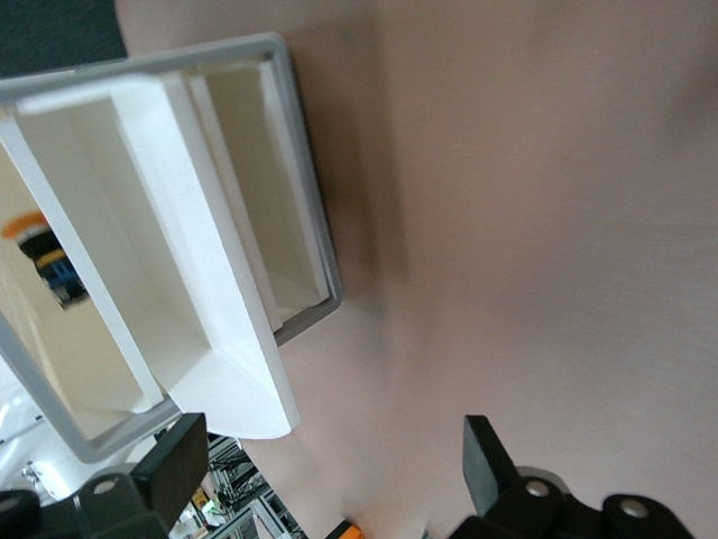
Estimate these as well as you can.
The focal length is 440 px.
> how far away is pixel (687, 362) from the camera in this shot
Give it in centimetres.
24.2 cm
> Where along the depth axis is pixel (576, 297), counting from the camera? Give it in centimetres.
27.7 cm
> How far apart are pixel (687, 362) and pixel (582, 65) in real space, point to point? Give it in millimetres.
172 mm
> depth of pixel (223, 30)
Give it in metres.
0.452 m
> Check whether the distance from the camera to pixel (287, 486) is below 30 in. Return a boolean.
false
